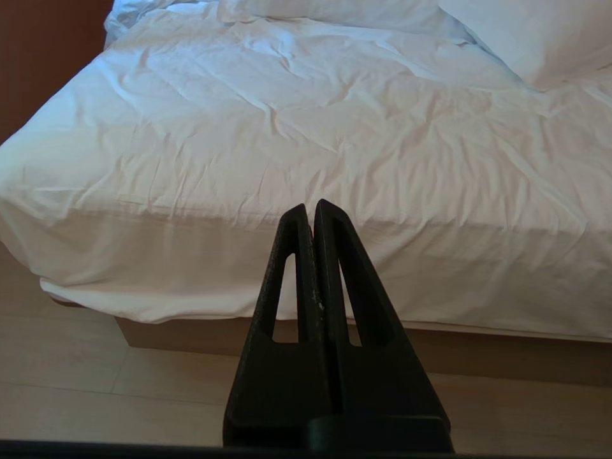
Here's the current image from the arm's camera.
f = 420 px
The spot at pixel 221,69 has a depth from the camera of 99.1 centimeters.
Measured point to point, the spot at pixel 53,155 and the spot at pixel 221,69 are 44.9 centimeters apart.
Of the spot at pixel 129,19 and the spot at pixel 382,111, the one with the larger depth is the spot at pixel 129,19.
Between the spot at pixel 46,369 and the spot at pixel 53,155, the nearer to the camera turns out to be the spot at pixel 53,155.
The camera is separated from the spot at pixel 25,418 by 94.0 centimeters.
